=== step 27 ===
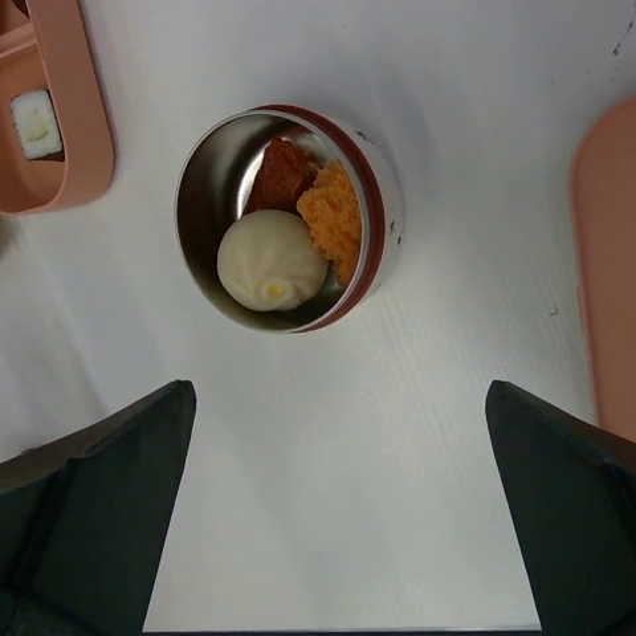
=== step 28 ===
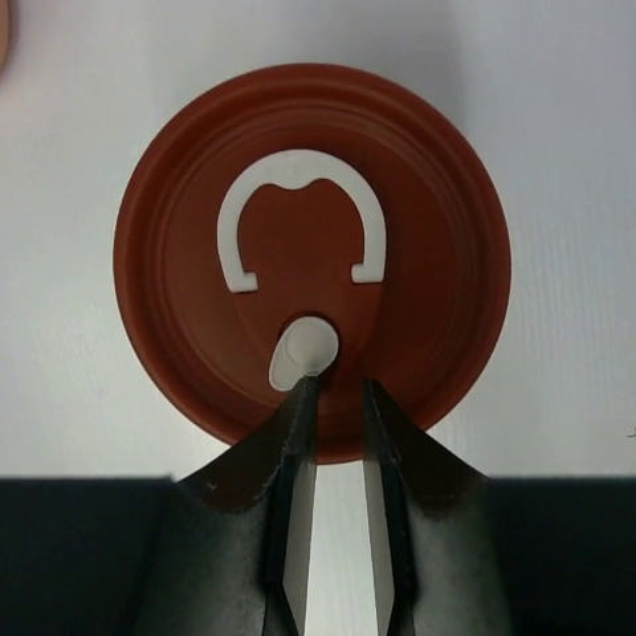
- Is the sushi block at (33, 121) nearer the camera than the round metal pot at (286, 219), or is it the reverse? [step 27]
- The round metal pot
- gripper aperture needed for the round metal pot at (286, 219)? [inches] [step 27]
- 4.7 inches
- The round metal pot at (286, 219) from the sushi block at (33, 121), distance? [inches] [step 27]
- 8.0 inches
